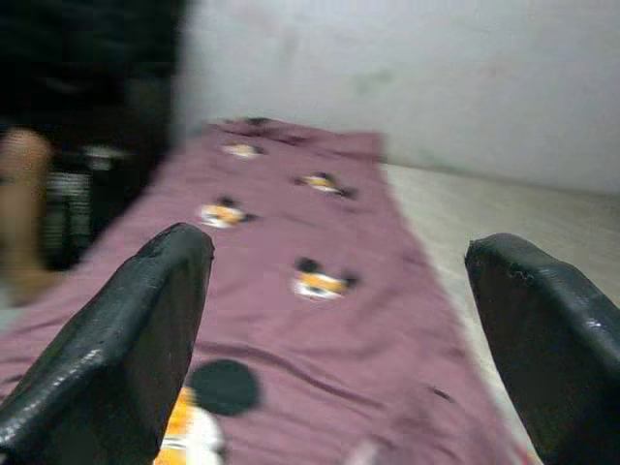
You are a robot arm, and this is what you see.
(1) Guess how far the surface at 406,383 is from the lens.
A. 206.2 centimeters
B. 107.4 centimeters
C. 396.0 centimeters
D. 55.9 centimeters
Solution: D
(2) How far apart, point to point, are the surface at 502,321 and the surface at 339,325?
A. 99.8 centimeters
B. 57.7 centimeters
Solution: B
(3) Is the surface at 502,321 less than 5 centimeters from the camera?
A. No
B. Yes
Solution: A
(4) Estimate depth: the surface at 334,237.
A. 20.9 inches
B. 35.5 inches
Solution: B
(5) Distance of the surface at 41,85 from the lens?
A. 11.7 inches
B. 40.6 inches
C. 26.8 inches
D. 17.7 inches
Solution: B
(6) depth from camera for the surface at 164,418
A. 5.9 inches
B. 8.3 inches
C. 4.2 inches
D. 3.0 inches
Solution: D
